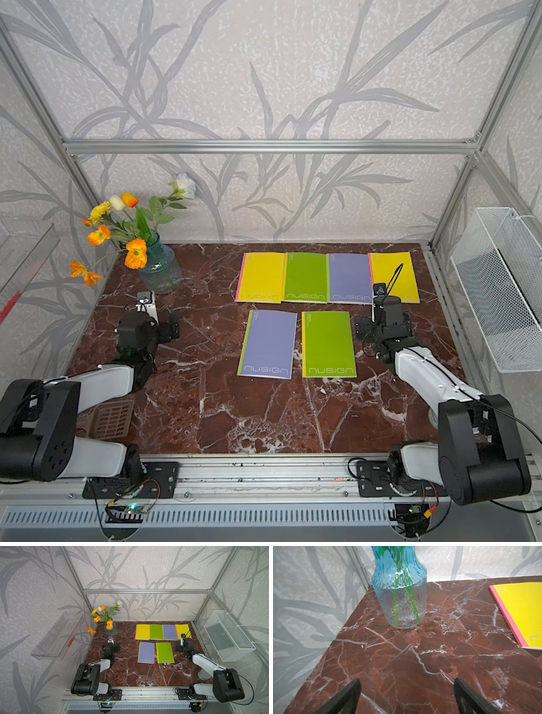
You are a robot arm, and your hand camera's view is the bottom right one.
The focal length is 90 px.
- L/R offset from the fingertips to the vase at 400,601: 1.2 centimetres left
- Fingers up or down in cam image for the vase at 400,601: up
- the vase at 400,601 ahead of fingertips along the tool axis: 13.4 centimetres
